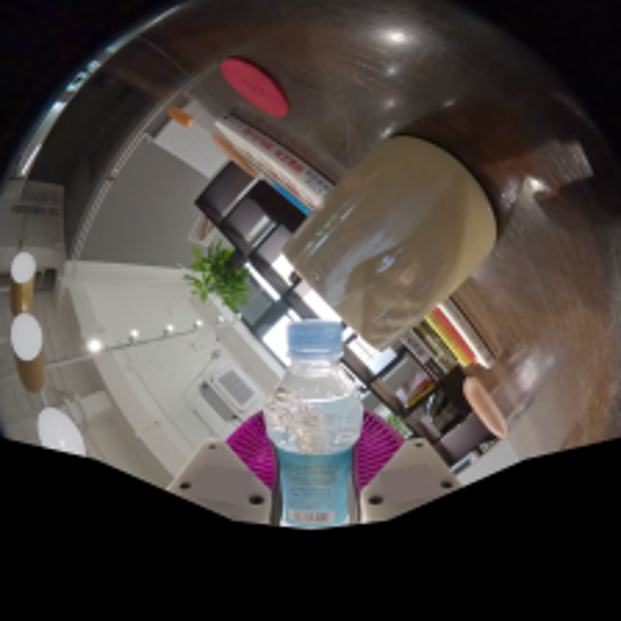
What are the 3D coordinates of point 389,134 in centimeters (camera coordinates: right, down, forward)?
(4.5, -10.1, 10.6)

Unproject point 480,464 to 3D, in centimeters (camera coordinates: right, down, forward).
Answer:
(200.6, 182.9, 182.0)

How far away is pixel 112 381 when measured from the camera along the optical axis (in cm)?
225.3

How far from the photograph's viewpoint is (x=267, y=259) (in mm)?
1754

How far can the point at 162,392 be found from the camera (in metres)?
3.361

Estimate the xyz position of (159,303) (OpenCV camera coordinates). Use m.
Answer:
(-3.322, -0.135, 4.560)

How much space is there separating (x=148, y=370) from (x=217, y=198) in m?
3.298

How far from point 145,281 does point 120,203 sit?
7.132 feet

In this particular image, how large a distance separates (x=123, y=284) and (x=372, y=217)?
5.140 m

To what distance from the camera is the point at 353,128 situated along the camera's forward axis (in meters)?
0.129

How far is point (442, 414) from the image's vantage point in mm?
1437

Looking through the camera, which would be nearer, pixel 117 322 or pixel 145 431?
pixel 145 431

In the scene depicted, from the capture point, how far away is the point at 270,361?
6.007 metres

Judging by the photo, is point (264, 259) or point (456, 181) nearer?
point (456, 181)

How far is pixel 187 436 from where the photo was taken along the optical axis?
10.193 feet

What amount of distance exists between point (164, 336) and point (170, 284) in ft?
8.611

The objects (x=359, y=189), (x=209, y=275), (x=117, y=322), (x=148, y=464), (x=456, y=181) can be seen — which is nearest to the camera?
(x=456, y=181)

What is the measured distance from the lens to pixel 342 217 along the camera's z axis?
0.107m

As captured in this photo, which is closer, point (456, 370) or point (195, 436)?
point (456, 370)

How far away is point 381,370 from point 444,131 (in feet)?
4.939

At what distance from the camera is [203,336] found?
5410mm

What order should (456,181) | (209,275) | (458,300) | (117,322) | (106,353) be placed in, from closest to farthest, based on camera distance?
(456,181) → (458,300) → (209,275) → (106,353) → (117,322)

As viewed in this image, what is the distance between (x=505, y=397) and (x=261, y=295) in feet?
20.315
